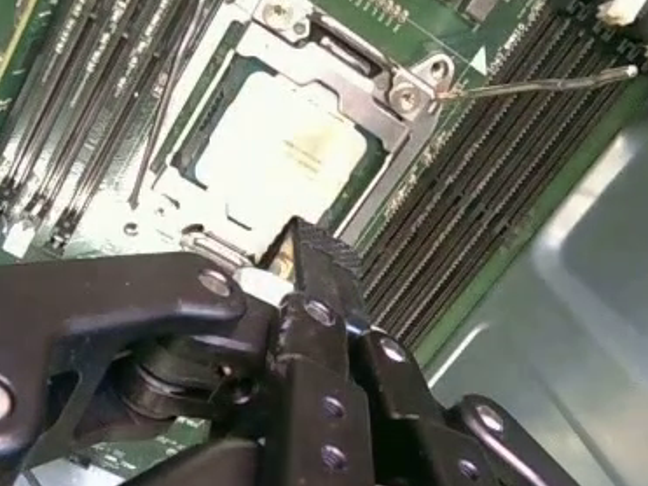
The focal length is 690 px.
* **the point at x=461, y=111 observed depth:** 9.1in
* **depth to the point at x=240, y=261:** 9.2in
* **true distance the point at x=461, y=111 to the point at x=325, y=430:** 6.4in
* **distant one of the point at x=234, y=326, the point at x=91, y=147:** The point at x=91, y=147
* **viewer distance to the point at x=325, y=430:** 3.5in
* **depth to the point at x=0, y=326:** 3.0in
